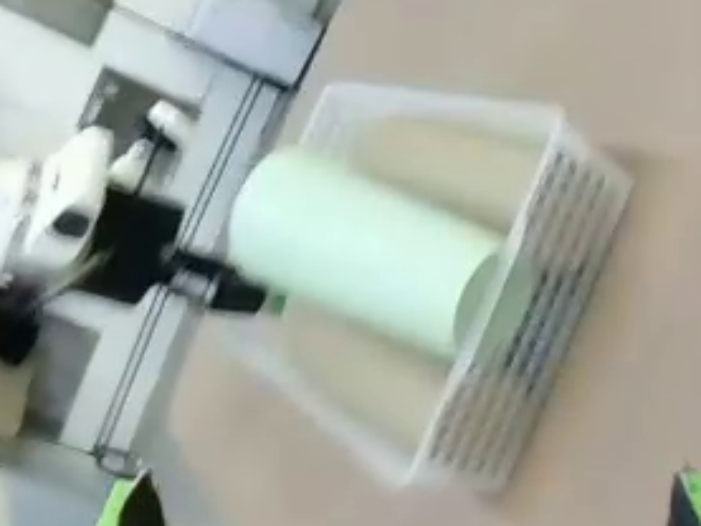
### Give the depth of the spot at (x=446, y=34) relative to the camera. Give it in cm. Just the number.
78.3

### Is it the case that the spot at (x=418, y=69) lies farther from the camera than the spot at (x=175, y=355)?
no

### Kindly provide the distance between the spot at (x=578, y=496) and the spot at (x=633, y=393). Give it in cm. Just the number.
5.9

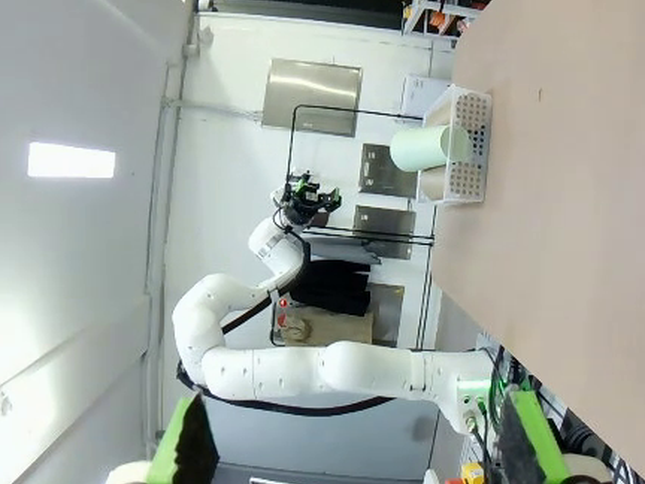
### Give the depth of the spot at (x=214, y=377) relative to the camera. Give it in cm. Just the number.
109.2

### Is it the case that the spot at (x=321, y=78) lies farther from the camera than the spot at (x=21, y=447)?
yes

### Kindly provide the distance between the spot at (x=624, y=281) and the spot at (x=232, y=23). Give it in cm. Just the number.
436.9

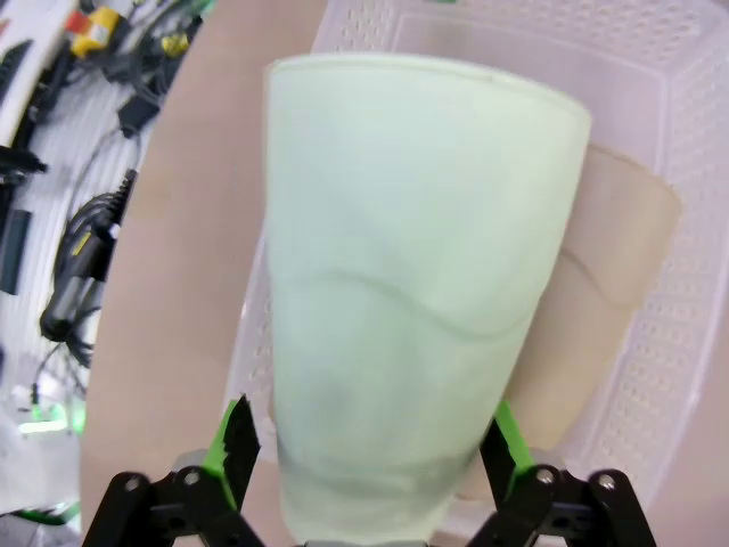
### Give the depth of the spot at (x=146, y=35) relative to the camera. Give it in cm. Just the number.
46.2

### Is it the case that the spot at (x=161, y=361) lies farther from the camera than the spot at (x=613, y=310)?
yes

### Kindly provide the distance between the spot at (x=146, y=35) and the spot at (x=161, y=361). Give it in cm. Just the number.
48.7

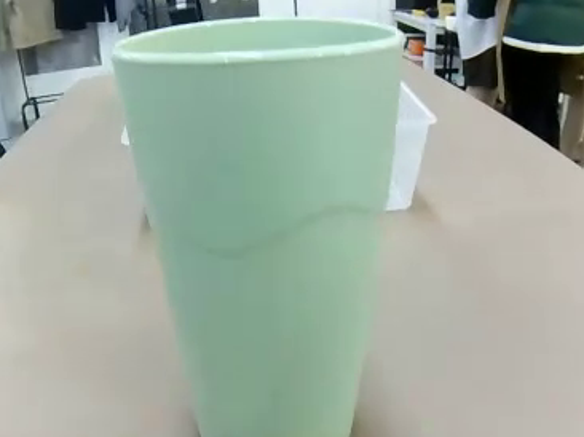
### Give the depth of the spot at (x=55, y=429) relative to the camera. Give it in cm. Just the number.
23.3

### Is it the case that the spot at (x=276, y=212) lies farther from the camera than the spot at (x=252, y=391)?
no

### Kindly provide the distance between the spot at (x=276, y=212) and the spot at (x=174, y=150). Give it in cm. Just the number.
3.0

